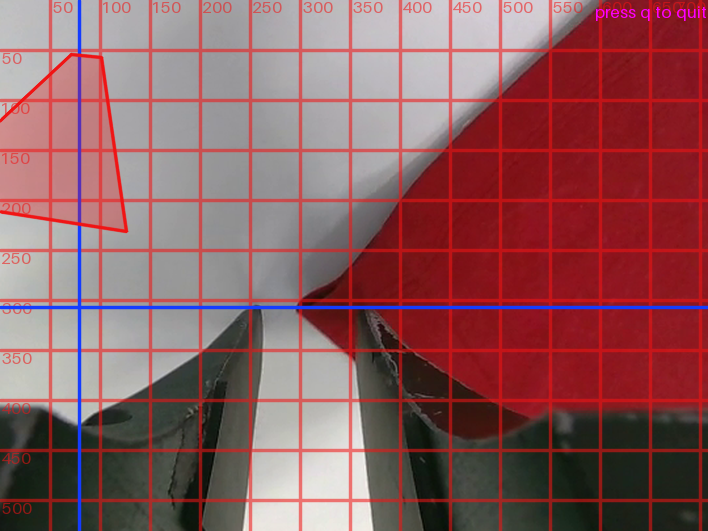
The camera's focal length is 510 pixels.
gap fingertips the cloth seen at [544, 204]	0.09 m
